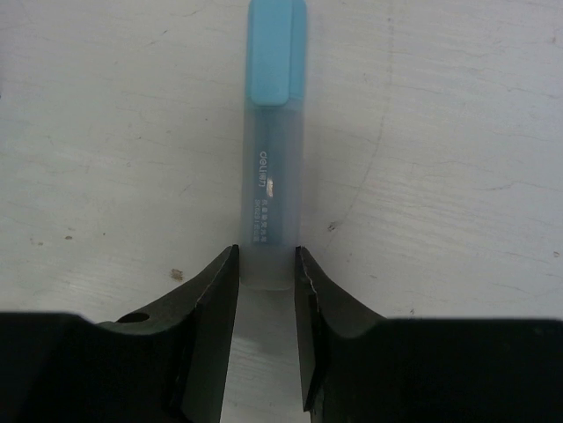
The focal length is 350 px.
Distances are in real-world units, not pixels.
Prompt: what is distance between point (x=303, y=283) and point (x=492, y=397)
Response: My estimate is 0.077 meters.

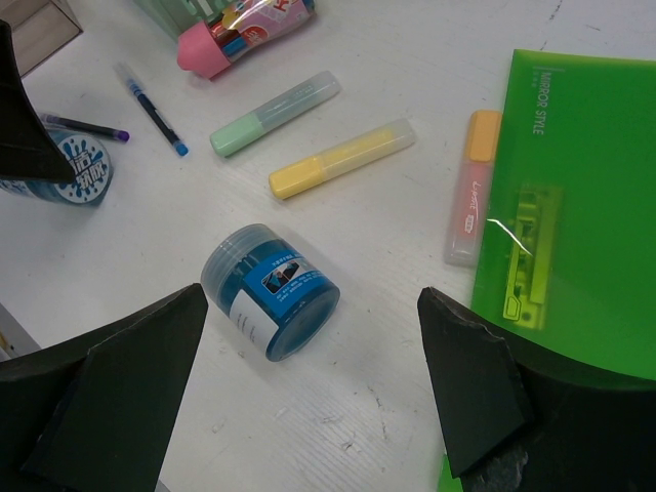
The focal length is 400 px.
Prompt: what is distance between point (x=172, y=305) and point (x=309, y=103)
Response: My estimate is 0.260 meters.

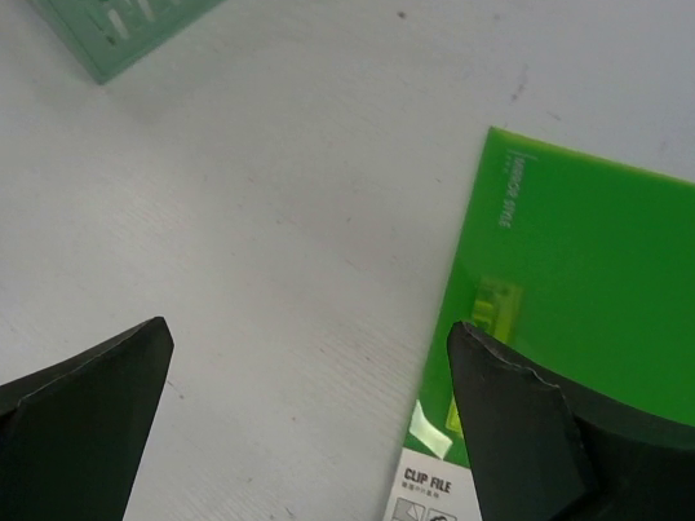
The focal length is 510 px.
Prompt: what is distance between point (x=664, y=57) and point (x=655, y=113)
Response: My estimate is 0.050 meters.

